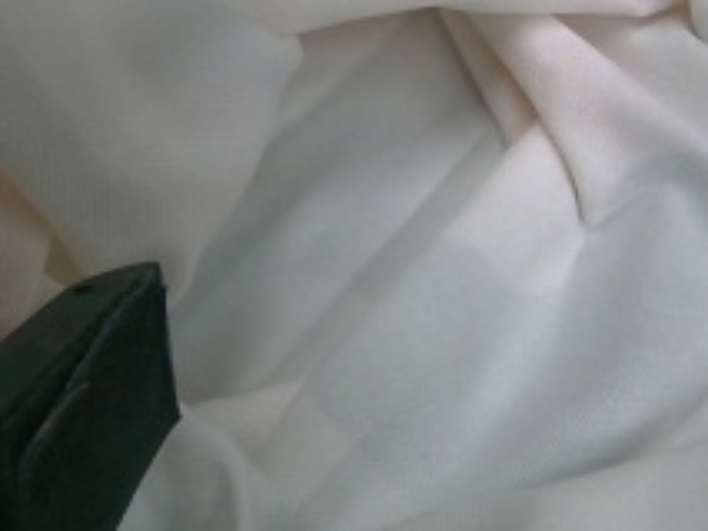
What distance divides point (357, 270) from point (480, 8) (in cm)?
7.1

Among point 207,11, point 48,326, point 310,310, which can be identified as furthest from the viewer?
point 310,310

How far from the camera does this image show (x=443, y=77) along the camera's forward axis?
8.27 inches

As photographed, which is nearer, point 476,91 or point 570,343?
point 570,343

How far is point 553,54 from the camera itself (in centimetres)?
18.0

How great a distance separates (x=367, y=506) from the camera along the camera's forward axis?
0.462ft

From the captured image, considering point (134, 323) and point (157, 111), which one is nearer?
point (134, 323)

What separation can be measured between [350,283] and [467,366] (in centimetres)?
3.8

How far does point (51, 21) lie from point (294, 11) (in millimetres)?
63

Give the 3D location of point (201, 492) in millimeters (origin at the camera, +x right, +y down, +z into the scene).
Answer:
(-25, 37, 120)

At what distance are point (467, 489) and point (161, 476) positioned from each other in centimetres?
6.0

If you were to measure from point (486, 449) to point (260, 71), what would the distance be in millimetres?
90

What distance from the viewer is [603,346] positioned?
0.156 m

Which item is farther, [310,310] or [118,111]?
[310,310]

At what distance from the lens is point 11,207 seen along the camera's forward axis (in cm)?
11.5

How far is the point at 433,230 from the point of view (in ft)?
0.622

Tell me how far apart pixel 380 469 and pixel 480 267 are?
53 millimetres

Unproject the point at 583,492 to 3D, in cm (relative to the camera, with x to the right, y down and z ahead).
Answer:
(4.1, 4.0, 12.6)

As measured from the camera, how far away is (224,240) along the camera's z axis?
0.598 feet

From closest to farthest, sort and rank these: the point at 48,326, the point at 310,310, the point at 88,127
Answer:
1. the point at 48,326
2. the point at 88,127
3. the point at 310,310

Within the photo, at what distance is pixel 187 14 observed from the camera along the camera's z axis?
13.5 centimetres

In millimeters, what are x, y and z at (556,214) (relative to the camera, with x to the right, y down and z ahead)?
(52, -13, 181)

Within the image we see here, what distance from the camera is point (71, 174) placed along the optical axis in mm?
111
